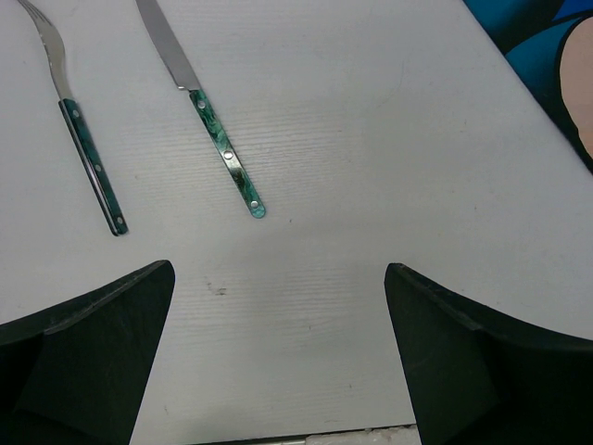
- For someone standing behind the camera and facing the same way, is the knife located at (161, 34) to their right or left of the matching fork located at (48, 32)?
- Right.
- Which side of centre would the knife located at (161, 34) appear on in a copy of this photo wrongly mirrored left-to-right once, left or right?
- Right.
